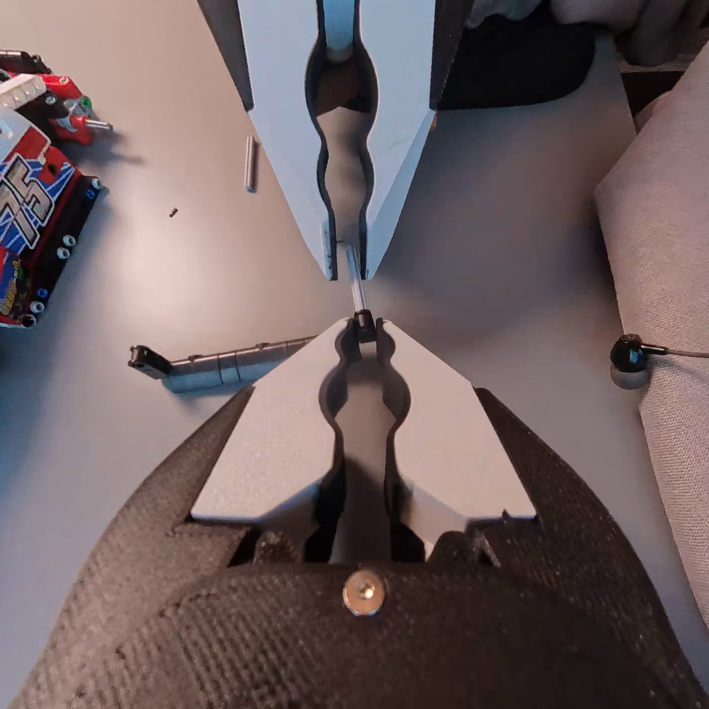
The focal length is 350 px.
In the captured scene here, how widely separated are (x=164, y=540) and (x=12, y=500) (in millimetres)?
146

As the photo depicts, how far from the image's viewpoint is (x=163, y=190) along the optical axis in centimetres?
20.7

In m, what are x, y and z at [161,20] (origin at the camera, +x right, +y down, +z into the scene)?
(-0.141, -0.246, 0.262)

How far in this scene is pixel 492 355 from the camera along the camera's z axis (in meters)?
0.164

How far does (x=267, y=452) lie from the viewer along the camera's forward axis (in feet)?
0.254

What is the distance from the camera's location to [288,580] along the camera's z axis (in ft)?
0.170

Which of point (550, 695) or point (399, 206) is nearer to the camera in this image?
point (550, 695)

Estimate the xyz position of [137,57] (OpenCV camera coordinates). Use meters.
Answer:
(-0.151, -0.208, 0.249)

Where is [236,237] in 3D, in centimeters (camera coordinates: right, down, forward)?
(-6.4, -6.4, 19.4)

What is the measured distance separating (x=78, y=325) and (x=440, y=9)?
0.205 m

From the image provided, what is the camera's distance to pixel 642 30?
0.732ft

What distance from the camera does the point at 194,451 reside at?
78 millimetres

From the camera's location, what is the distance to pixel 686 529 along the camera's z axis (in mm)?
117

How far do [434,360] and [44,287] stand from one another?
0.200 m

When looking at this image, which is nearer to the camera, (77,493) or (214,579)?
(214,579)

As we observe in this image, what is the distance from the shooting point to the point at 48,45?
25.6 cm

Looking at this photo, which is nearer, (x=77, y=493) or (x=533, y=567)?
(x=533, y=567)

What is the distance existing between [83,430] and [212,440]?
0.121 metres

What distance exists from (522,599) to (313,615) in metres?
0.030

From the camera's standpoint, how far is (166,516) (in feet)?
0.213

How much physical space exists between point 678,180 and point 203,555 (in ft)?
0.634
